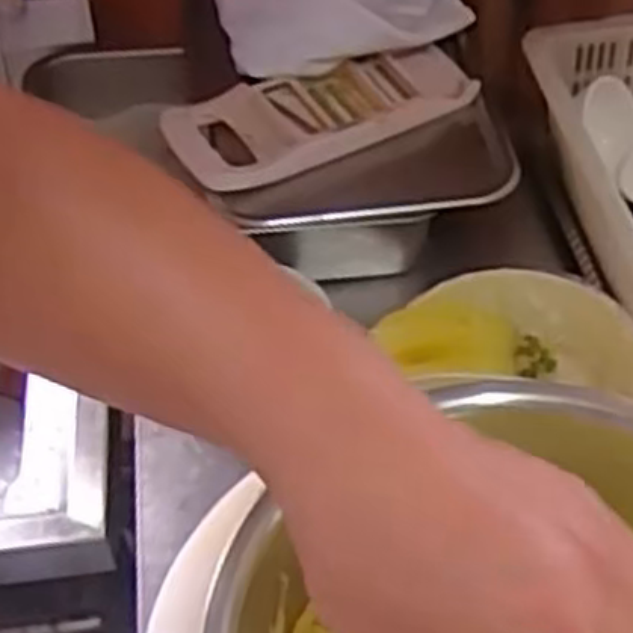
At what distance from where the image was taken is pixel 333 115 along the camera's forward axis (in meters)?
1.10

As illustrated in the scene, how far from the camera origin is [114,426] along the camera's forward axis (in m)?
0.94

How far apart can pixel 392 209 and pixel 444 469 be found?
0.71m

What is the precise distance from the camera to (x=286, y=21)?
1124 mm

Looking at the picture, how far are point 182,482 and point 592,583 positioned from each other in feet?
2.20

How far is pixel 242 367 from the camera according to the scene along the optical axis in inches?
13.84

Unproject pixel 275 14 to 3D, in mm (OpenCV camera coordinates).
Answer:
(-38, -303, 1131)

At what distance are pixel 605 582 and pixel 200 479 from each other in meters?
0.67

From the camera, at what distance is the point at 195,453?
952 millimetres

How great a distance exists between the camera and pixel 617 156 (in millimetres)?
1162

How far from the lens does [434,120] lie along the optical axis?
1.10 metres

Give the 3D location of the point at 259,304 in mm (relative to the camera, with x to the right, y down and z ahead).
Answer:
(-18, -3, 358)

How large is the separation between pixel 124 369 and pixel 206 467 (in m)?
0.56

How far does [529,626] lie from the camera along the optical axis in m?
0.28

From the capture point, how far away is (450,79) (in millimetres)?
1131

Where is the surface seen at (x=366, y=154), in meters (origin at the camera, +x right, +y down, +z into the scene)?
(0.052, -0.158, 1.079)
